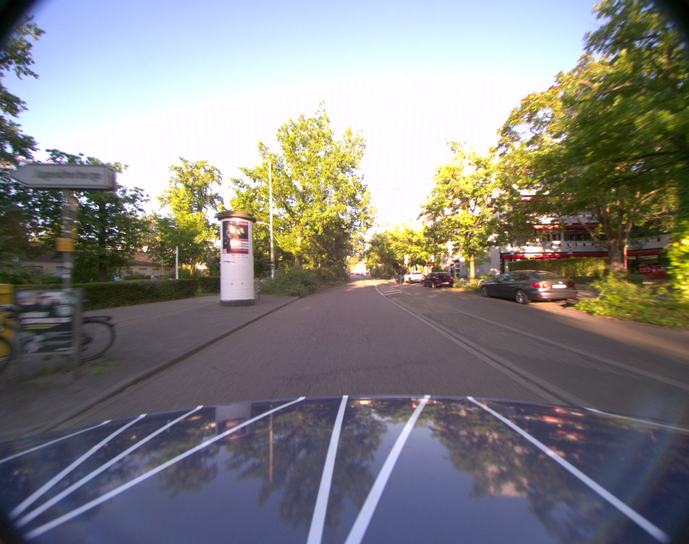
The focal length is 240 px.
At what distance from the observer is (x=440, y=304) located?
1173cm

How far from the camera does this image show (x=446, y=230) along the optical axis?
1788 cm

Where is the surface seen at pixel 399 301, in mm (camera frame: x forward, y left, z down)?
(12637, -2819, 1397)

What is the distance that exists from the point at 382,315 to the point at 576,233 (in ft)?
143

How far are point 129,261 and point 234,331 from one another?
60.3 ft

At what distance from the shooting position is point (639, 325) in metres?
6.66

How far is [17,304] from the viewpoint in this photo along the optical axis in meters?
3.26

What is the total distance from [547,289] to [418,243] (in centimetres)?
2426

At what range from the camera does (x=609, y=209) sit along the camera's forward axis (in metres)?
17.1

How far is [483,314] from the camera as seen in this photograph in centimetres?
887

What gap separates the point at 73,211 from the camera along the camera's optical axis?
16.0 meters

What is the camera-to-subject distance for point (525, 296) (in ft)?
34.5

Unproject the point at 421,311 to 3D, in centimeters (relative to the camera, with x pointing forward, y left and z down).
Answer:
(968, -303, 146)

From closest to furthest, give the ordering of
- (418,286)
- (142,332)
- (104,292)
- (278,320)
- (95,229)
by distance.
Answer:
(142,332) → (278,320) → (104,292) → (95,229) → (418,286)

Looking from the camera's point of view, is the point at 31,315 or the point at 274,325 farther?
the point at 274,325

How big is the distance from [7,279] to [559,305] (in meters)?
22.6

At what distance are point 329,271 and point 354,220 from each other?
8535 millimetres

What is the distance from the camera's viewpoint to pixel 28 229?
53.1 ft

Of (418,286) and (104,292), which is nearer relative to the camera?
(104,292)

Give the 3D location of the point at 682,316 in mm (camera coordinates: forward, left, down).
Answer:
(6278, -8726, 1079)

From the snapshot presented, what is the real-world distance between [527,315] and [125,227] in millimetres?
25178

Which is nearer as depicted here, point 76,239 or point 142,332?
point 142,332

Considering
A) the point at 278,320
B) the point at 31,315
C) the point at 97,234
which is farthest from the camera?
the point at 97,234
